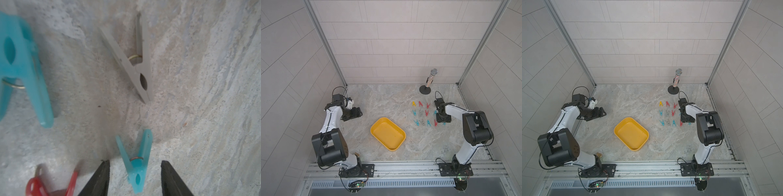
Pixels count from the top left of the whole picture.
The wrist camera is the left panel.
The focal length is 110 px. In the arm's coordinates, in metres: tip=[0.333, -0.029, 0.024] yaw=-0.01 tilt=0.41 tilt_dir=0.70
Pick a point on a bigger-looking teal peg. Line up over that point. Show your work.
Bigger-looking teal peg: pixel (16, 70)
Where the gripper would land: (135, 164)
Error right in the picture ~ -0.066 m
Error up in the picture ~ 0.072 m
Picture right, in the arm's axes = (cos(yaw), sin(yaw)) = (cos(-0.01), sin(-0.01)) = (1.000, -0.010)
Picture up, in the arm's axes = (-sin(yaw), cos(yaw)) = (0.010, 1.000)
Move = error right * picture right + error up * picture up = -0.066 * (1.000, -0.010) + 0.072 * (0.010, 1.000) = (-0.065, 0.073) m
Goal = tip + move = (0.333, -0.029) + (-0.065, 0.073) = (0.268, 0.044) m
Distance to move = sqrt((-0.065)**2 + 0.073**2) = 0.098 m
Already lined up (within 0.02 m)? 0.098 >= 0.02, so no
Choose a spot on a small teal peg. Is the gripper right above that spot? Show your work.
Small teal peg: pixel (136, 175)
Where the gripper would land: (135, 164)
Error right in the picture ~ 0.001 m
Error up in the picture ~ -0.010 m
Picture right, in the arm's axes = (cos(yaw), sin(yaw)) = (cos(-0.01), sin(-0.01)) = (1.000, -0.010)
Picture up, in the arm's axes = (-sin(yaw), cos(yaw)) = (0.010, 1.000)
Move = error right * picture right + error up * picture up = 0.001 * (1.000, -0.010) + (-0.010) * (0.010, 1.000) = (0.001, -0.010) m
Goal = tip + move = (0.333, -0.029) + (0.001, -0.010) = (0.334, -0.039) m
Distance to move = sqrt(0.001**2 + (-0.010)**2) = 0.010 m
Lined up (within 0.02 m)? 0.010 < 0.02, so yes
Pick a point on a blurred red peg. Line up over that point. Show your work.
Blurred red peg: pixel (36, 186)
Where the gripper would land: (135, 164)
Error right in the picture ~ -0.073 m
Error up in the picture ~ -0.004 m
Picture right, in the arm's axes = (cos(yaw), sin(yaw)) = (cos(-0.01), sin(-0.01)) = (1.000, -0.010)
Picture up, in the arm's axes = (-sin(yaw), cos(yaw)) = (0.010, 1.000)
Move = error right * picture right + error up * picture up = -0.073 * (1.000, -0.010) + (-0.004) * (0.010, 1.000) = (-0.073, -0.003) m
Goal = tip + move = (0.333, -0.029) + (-0.073, -0.003) = (0.260, -0.032) m
Distance to move = sqrt((-0.073)**2 + (-0.003)**2) = 0.073 m
Already lined up (within 0.02 m)? 0.073 >= 0.02, so no
